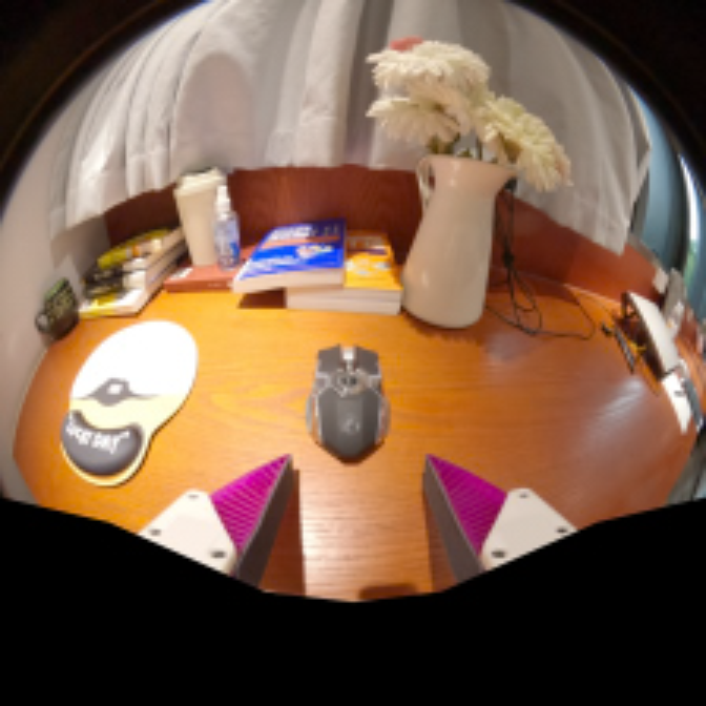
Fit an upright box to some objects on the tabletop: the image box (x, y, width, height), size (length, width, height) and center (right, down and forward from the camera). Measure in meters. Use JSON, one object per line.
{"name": "black computer mouse", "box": [306, 347, 85, 113], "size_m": [0.107, 0.069, 0.037], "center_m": [-0.005, 0.041, 0.237]}

